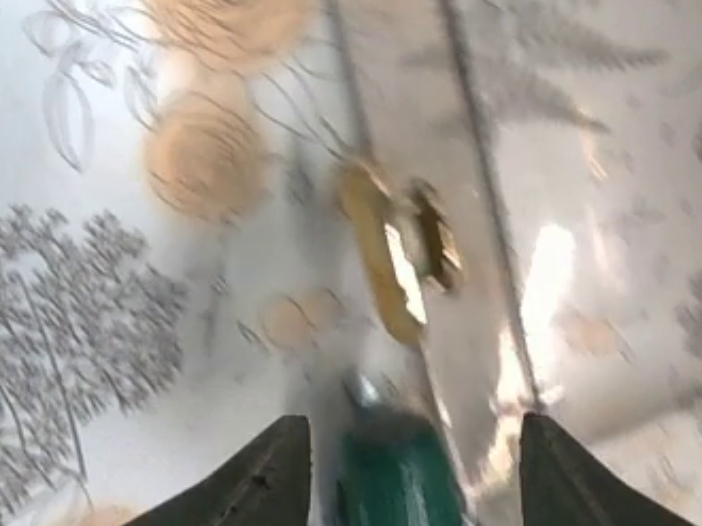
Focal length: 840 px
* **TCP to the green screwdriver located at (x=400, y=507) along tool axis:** 1.3cm
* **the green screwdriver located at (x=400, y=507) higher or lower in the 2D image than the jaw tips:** lower
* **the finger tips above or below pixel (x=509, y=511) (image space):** above
